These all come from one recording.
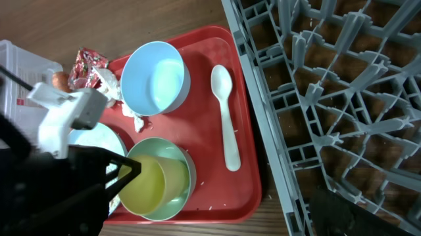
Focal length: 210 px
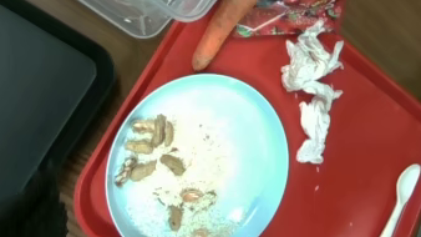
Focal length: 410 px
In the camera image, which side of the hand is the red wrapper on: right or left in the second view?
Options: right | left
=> right
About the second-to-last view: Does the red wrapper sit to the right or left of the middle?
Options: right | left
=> left
